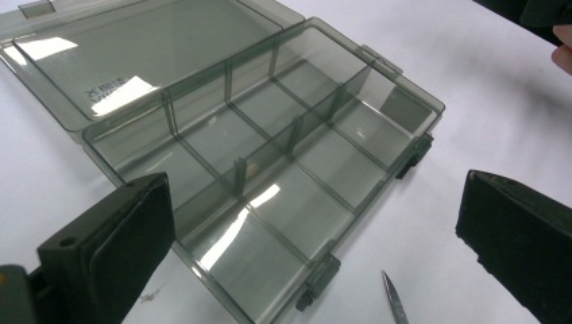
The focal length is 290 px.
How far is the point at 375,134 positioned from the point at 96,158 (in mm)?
195

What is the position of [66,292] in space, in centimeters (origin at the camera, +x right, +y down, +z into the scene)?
(-4.1, 2.4, 5.4)

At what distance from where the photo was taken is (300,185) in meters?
0.201

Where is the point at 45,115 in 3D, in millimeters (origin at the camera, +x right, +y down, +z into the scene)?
(-159, -31, 192)

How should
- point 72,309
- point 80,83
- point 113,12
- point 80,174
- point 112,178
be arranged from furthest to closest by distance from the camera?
point 113,12 > point 80,83 > point 80,174 > point 112,178 > point 72,309

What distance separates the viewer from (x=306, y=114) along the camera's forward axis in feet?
0.607

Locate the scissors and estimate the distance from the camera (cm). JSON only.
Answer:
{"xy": [397, 304], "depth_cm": 17.2}

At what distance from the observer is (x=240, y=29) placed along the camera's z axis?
0.281m

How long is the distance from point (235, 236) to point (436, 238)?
0.138 meters

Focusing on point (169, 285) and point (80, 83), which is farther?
point (80, 83)

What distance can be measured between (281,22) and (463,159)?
217 mm

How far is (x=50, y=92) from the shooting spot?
0.202m

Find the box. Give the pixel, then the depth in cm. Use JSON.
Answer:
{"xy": [270, 162], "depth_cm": 19.6}

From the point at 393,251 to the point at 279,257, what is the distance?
75mm

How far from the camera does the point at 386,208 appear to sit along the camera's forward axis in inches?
8.13

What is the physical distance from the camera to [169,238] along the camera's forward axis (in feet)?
0.283

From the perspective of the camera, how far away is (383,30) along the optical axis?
0.332 metres

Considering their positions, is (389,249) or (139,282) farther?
(389,249)

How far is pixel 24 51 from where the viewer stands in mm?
215
